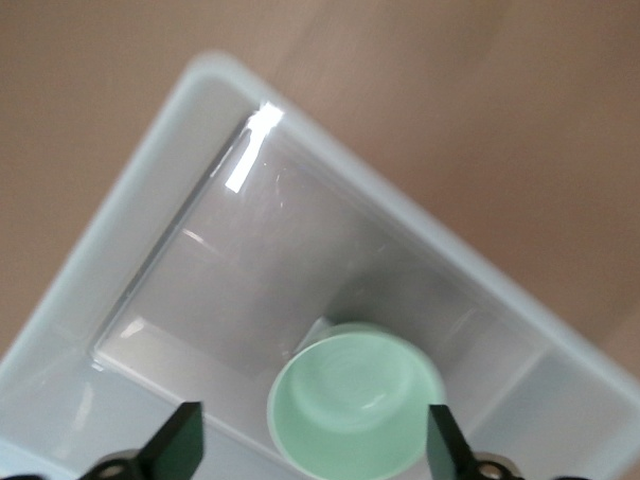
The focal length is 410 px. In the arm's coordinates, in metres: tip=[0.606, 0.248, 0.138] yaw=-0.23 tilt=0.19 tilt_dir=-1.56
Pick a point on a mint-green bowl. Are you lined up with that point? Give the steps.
Mint-green bowl: pixel (354, 404)
Going straight down, the gripper lands at: (319, 288)
Error right in the image ≈ 0.026 m
Error up in the image ≈ -0.101 m
Image right, in the arm's axes = (cos(yaw), sin(yaw)) = (cos(-0.23), sin(-0.23)) = (0.974, -0.228)
Image up, in the arm's axes = (-sin(yaw), cos(yaw)) = (0.228, 0.974)
Move = error right · image right + error up · image up = 0.026 · (0.974, -0.228) + (-0.101) · (0.228, 0.974) = (0.002, -0.104) m
New position = tip + move = (0.606, 0.248) + (0.002, -0.104) = (0.608, 0.144) m
Length of the move = √(0.002² + (-0.104)²) = 0.104 m
Lined up (within 0.02 m)? 0.104 ≥ 0.02, so no
